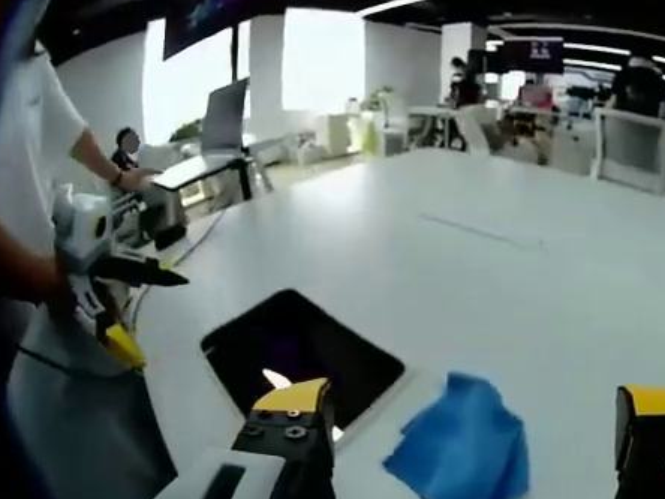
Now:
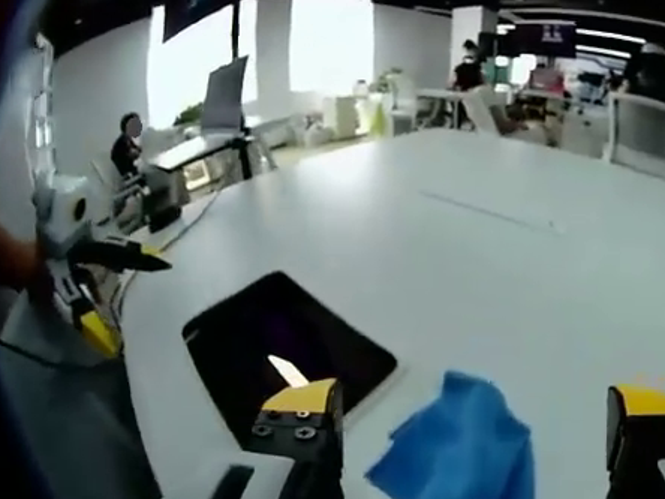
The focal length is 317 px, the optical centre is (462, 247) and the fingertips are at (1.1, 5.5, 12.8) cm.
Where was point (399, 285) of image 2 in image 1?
[401, 300]
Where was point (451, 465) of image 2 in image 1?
[456, 453]
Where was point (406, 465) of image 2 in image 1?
[416, 455]
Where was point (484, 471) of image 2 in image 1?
[484, 458]
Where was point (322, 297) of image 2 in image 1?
[331, 312]
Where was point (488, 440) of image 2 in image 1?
[487, 431]
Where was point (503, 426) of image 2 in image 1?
[500, 419]
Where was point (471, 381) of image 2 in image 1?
[471, 380]
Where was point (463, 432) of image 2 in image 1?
[465, 425]
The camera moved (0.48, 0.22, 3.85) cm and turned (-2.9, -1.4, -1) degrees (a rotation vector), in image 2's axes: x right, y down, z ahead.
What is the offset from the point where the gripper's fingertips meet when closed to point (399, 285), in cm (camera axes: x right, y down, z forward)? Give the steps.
In image 1: (401, 300)
Lens distortion: too large to triangulate
Depth by eye ≈ 35.6 cm
Right of the camera ≈ -7.2 cm
Down from the camera ≈ 4.4 cm
From the fingertips = (right, down, depth) - fingertips = (-7.2, 4.4, 35.6) - (1.1, 5.5, 12.8) = (-8.3, -1.1, 22.8) cm
Would the fingertips close on that exact spot? no
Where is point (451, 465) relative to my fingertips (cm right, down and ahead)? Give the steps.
In image 1: (456, 453)
Lens distortion: too large to triangulate
Depth by eye ≈ 16.6 cm
Right of the camera ≈ -0.7 cm
Down from the camera ≈ 13.8 cm
From the fingertips = (right, down, depth) - fingertips = (-0.7, 13.8, 16.6) - (1.1, 5.5, 12.8) = (-1.8, 8.3, 3.8) cm
Would the fingertips close on that exact spot? no
